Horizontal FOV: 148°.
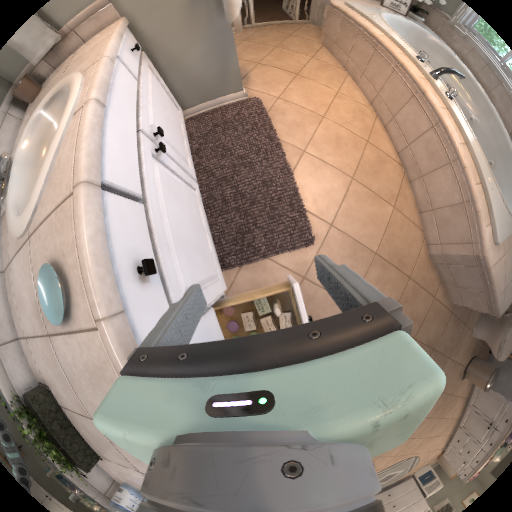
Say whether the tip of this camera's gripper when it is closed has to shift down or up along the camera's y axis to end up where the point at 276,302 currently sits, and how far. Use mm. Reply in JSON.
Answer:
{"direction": "down", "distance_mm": 167}

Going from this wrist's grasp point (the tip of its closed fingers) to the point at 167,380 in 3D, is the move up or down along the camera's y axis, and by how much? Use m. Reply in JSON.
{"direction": "down", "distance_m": 0.018}

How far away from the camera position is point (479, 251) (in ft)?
1.65

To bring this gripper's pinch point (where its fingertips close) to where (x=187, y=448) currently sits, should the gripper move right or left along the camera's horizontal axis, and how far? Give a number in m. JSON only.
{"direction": "left", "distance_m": 0.016}

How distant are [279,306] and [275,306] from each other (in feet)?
0.05

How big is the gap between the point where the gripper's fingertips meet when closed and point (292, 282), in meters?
0.51

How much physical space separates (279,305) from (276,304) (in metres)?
0.01

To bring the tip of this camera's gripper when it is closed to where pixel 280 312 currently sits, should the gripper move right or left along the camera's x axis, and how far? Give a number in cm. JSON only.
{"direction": "right", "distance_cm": 9.4}

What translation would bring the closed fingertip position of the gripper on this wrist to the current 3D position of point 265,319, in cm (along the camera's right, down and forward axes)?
(4.0, 25.8, 66.4)

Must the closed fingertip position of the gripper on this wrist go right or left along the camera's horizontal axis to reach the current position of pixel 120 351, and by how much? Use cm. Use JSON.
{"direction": "left", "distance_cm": 18.5}

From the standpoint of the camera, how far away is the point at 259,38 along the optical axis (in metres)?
0.95

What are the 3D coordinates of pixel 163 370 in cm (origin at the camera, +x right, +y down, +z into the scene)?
(-3.4, 4.3, 6.0)

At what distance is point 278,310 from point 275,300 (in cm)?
8.0

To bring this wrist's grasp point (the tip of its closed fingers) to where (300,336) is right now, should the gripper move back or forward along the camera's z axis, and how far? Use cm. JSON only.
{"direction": "back", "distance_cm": 12.0}

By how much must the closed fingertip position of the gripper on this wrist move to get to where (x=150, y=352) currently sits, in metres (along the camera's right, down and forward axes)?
(-0.049, 0.018, -0.112)

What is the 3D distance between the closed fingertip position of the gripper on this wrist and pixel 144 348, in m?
0.12

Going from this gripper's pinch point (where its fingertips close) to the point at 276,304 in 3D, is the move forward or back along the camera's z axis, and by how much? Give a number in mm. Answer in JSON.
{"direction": "forward", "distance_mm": 583}

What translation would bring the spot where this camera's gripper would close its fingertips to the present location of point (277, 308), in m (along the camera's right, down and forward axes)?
(0.082, 0.182, 0.572)

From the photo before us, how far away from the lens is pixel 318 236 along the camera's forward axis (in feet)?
3.19

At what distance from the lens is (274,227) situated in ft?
3.19
